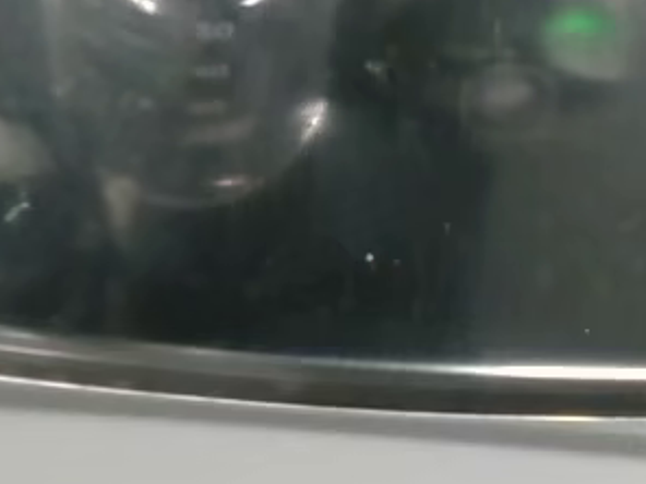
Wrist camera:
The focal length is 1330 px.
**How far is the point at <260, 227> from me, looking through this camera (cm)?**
Depth: 16.3 cm.

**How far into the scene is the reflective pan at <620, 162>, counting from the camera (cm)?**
I'd estimate 17.1 cm.

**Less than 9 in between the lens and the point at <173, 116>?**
yes

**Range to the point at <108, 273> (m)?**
It's roughly 0.159 m from the lens.

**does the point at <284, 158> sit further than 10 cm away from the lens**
yes

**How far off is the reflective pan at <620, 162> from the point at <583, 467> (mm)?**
It comes to 40 mm.

